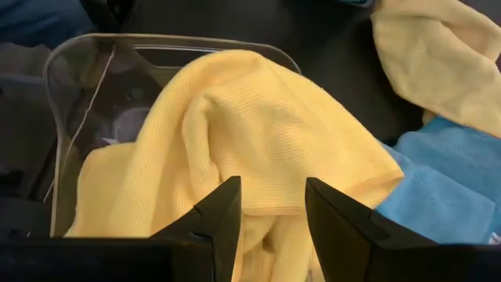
* **camera depth of the yellow towel near (244, 121):** 15.7 cm.
* **in-plane offset from the gripper axis to the cloth near (444, 200):** Right by 16.0 cm / down by 7.1 cm.
* **left or right from the fingertips to the yellow towel near (244, 121):** Left.
* **end effector to the cloth near (444, 200) axial:** 9.5 cm.
* **up-down alignment to the yellow towel near (244, 121), tool frame:** Up by 1.3 cm.
